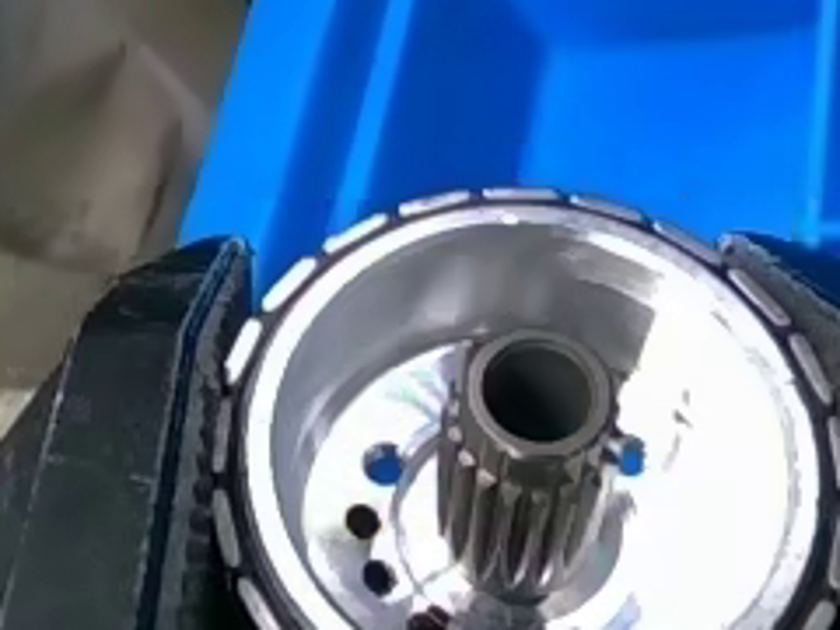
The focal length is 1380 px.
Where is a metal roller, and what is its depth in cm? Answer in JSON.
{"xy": [540, 530], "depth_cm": 7.3}
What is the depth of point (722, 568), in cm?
7.4
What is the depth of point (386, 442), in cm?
8.4
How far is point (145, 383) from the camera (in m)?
0.078
